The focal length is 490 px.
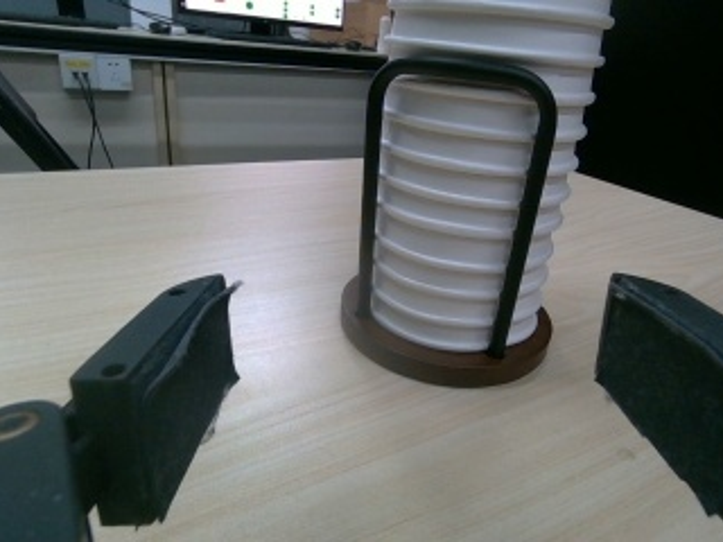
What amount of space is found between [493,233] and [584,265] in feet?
0.639

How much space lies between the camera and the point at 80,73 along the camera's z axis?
4.281 feet

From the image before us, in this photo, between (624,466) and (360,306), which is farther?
(360,306)

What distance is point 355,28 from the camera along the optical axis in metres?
1.856

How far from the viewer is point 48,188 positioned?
1.315ft

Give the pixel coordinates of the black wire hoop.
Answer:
(532, 204)

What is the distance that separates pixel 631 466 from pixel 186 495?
157mm

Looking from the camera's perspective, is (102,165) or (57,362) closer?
(57,362)

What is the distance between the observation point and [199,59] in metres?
1.355

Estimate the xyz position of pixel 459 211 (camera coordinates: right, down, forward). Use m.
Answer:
(0.038, -0.023, 0.190)

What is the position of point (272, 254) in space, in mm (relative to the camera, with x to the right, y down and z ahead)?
(-59, -11, 325)

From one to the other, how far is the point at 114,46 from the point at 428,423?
1.368 metres

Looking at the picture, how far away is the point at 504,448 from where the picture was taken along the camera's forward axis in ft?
0.600

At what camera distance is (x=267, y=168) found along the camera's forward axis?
51.9 centimetres

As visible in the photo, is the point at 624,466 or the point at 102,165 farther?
the point at 102,165

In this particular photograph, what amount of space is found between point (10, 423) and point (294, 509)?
108mm

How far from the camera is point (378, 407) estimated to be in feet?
0.649

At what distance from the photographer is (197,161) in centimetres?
157.7
